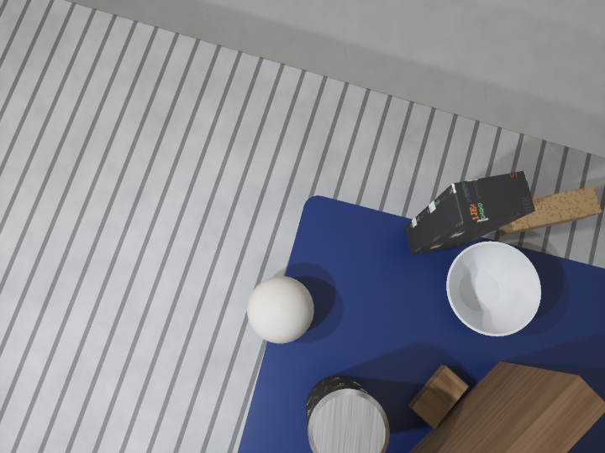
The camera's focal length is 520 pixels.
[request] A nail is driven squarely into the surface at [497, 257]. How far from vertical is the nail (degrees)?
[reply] 61 degrees
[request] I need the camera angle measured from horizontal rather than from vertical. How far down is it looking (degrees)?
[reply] 79 degrees
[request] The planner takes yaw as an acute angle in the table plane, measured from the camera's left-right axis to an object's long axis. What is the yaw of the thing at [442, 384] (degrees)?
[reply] 48 degrees
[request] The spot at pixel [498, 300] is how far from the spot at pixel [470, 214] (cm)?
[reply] 20 centimetres
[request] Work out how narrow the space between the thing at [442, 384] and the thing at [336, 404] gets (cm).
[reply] 4 centimetres
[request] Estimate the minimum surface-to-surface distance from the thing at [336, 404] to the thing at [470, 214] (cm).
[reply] 15 centimetres
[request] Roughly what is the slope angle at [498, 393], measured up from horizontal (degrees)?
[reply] 90 degrees
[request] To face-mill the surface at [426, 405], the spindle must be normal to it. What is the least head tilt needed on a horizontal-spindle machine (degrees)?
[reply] 90 degrees
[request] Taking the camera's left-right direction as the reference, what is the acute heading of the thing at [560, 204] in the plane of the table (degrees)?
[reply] 12 degrees
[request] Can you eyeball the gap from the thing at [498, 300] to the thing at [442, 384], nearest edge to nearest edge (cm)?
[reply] 5 centimetres
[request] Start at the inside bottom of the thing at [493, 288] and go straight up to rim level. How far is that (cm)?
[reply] 4 centimetres
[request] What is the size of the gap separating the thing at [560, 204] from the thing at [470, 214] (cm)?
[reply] 4 centimetres
